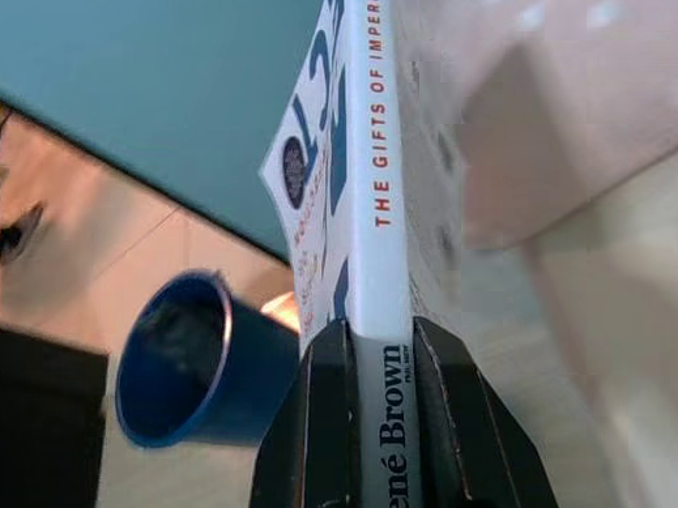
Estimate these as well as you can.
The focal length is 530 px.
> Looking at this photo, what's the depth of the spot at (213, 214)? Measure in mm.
920
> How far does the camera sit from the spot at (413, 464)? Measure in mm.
80
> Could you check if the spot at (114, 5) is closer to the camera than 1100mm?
yes
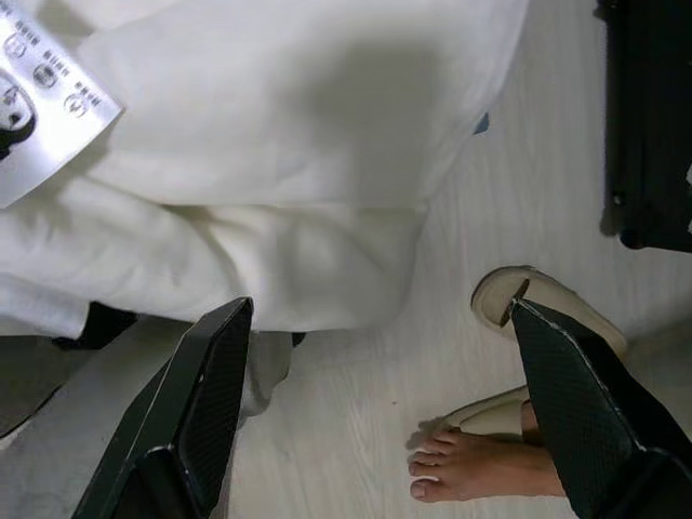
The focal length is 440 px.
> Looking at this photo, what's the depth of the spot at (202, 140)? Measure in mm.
162
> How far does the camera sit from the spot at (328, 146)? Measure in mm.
186
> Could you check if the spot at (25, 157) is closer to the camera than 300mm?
yes
